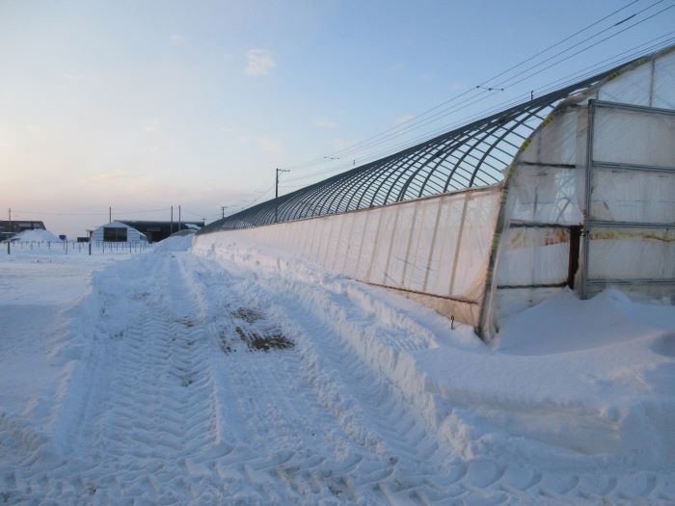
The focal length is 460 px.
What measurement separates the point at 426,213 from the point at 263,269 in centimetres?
1183

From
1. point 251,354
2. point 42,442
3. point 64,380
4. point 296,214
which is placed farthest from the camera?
point 296,214

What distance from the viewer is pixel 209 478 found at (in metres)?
3.83

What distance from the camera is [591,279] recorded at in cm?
815

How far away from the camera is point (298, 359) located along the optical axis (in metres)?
7.34

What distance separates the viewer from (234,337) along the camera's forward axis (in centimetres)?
862

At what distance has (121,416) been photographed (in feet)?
16.5

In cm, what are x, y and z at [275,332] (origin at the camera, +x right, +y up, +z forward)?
(-123, -158, 912)

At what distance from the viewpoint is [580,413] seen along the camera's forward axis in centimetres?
466

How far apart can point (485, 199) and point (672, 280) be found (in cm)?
392

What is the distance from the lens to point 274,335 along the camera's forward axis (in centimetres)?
891

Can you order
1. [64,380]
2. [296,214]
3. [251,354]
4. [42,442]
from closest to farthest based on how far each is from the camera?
[42,442] → [64,380] → [251,354] → [296,214]

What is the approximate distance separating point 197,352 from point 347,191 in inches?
431

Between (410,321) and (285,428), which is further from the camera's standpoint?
(410,321)

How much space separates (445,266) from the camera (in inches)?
380

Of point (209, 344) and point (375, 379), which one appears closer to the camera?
point (375, 379)

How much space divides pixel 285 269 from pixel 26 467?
14932 millimetres

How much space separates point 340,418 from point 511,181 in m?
5.07

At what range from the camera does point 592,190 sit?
803cm

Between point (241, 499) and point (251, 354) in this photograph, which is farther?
point (251, 354)

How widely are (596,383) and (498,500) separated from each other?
7.05ft

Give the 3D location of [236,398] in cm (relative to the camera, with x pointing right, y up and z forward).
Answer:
(-123, -178, 565)

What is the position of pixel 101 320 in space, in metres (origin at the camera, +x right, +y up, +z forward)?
(-4.71, -1.35, 9.23)
